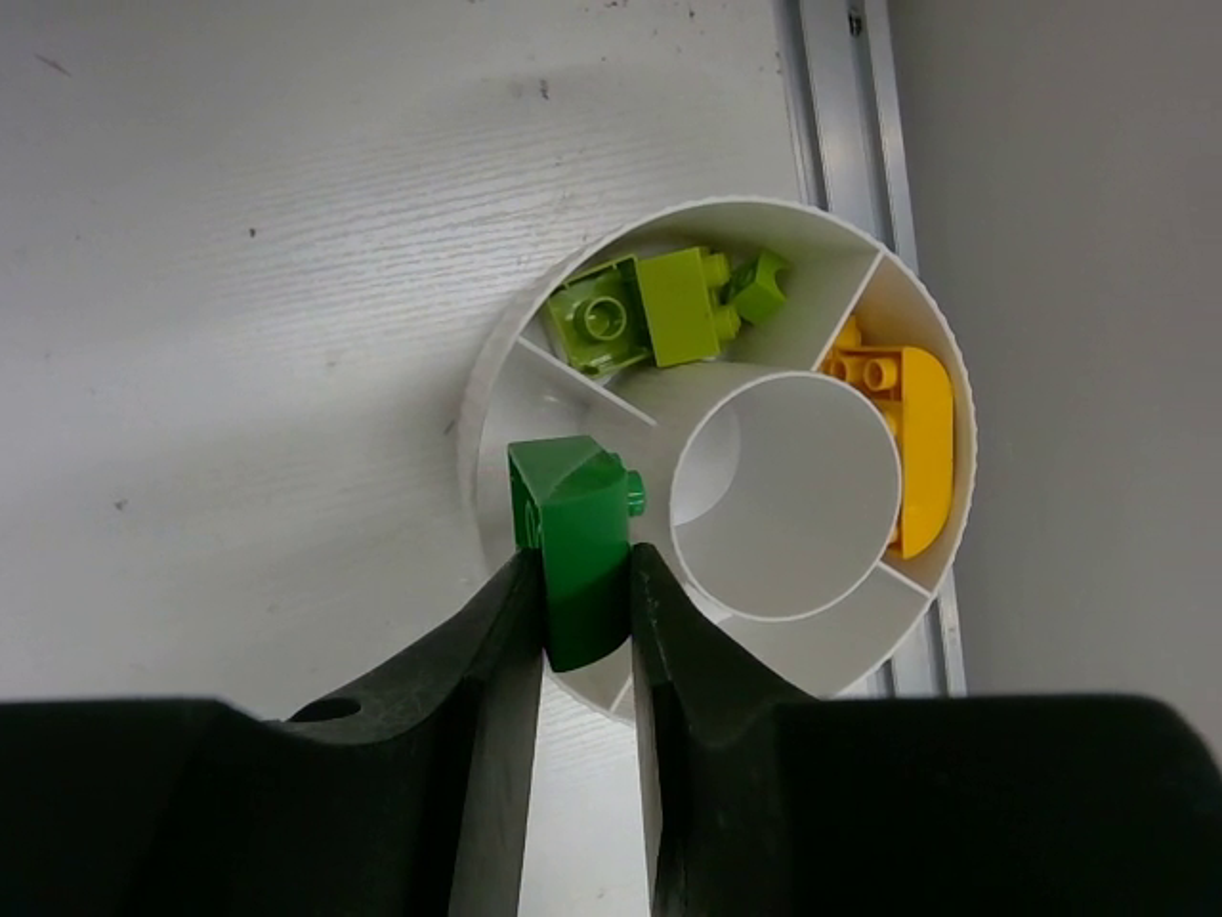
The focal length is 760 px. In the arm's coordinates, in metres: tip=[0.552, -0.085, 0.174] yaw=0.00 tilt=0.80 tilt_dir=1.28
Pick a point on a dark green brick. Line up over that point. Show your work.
Dark green brick: at (575, 528)
Going straight down, the gripper lands at: (588, 561)
Offset right in the image ≈ -0.006 m
Offset up in the image ≈ 0.009 m
Image right, in the arm's axes = (cos(yaw), sin(yaw)) = (cos(0.00), sin(0.00)) = (1.000, 0.000)
Image up, in the arm's axes = (-sin(yaw), cos(yaw)) = (0.000, 1.000)
Move = offset right · image right + offset up · image up = -0.006 · (1.000, 0.000) + 0.009 · (0.000, 1.000) = (-0.006, 0.009) m
New position = tip + move = (0.552, -0.085) + (-0.006, 0.009) = (0.546, -0.076) m
Length of the move = √((-0.006)² + 0.009²) = 0.011 m
Lined up before the move (within 0.02 m)? 0.011 < 0.02, so yes
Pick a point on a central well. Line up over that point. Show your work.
Central well: at (785, 497)
Going straight down, the gripper lands at: (588, 561)
Offset right in the image ≈ 0.081 m
Offset up in the image ≈ -0.003 m
Image right, in the arm's axes = (cos(yaw), sin(yaw)) = (cos(0.00), sin(0.00)) = (1.000, 0.000)
Image up, in the arm's axes = (-sin(yaw), cos(yaw)) = (0.000, 1.000)
Move = offset right · image right + offset up · image up = 0.081 · (1.000, 0.000) + (-0.003) · (0.000, 1.000) = (0.081, -0.003) m
New position = tip + move = (0.552, -0.085) + (0.081, -0.003) = (0.633, -0.088) m
Length of the move = √(0.081² + (-0.003)²) = 0.081 m
Lined up before the move (within 0.02 m)? 0.081 ≥ 0.02, so no
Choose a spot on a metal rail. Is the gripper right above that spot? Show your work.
Metal rail: at (839, 96)
Going straight down, the gripper lands at: (588, 561)
Offset right in the image ≈ 0.147 m
Offset up in the image ≈ 0.151 m
Image right, in the arm's axes = (cos(yaw), sin(yaw)) = (cos(0.00), sin(0.00)) = (1.000, 0.000)
Image up, in the arm's axes = (-sin(yaw), cos(yaw)) = (0.000, 1.000)
Move = offset right · image right + offset up · image up = 0.147 · (1.000, 0.000) + 0.151 · (0.000, 1.000) = (0.147, 0.151) m
New position = tip + move = (0.552, -0.085) + (0.147, 0.151) = (0.699, 0.066) m
Length of the move = √(0.147² + 0.151²) = 0.211 m
Lined up (within 0.02 m)? 0.211 ≥ 0.02, so no
